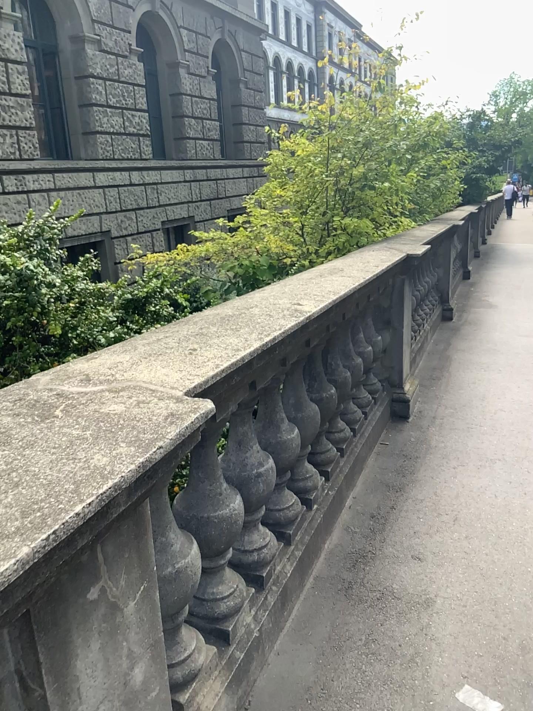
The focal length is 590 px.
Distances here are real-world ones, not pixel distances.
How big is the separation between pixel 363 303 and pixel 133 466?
97.1 inches

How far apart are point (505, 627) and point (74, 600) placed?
5.34 feet

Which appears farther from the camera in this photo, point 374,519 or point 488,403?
point 488,403

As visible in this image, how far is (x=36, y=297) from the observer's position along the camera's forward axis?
2186 mm

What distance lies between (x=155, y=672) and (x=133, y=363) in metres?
0.59

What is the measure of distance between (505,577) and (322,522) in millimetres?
703

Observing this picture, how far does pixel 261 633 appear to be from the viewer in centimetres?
179

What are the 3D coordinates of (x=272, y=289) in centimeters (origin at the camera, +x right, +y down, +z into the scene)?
(2, -21, 210)

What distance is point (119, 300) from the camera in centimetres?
285

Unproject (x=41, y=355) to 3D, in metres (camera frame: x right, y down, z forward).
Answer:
(-0.84, 0.03, 2.23)

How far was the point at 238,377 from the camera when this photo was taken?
5.01ft

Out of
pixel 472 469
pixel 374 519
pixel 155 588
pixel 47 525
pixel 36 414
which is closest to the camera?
pixel 47 525

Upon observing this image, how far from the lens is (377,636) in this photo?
6.33 ft

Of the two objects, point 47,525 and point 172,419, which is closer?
point 47,525

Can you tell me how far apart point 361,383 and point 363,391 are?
0.22 ft

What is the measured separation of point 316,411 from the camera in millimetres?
2463

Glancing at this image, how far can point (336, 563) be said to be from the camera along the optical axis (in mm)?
2320

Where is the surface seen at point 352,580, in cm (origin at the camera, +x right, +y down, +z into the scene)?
(33, 87, 221)

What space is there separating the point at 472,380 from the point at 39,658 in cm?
419

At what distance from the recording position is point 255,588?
182cm

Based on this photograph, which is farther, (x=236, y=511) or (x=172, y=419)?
(x=236, y=511)

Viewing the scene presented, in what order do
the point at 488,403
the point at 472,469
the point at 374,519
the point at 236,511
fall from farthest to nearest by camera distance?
the point at 488,403, the point at 472,469, the point at 374,519, the point at 236,511

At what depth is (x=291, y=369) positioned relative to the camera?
7.18 ft
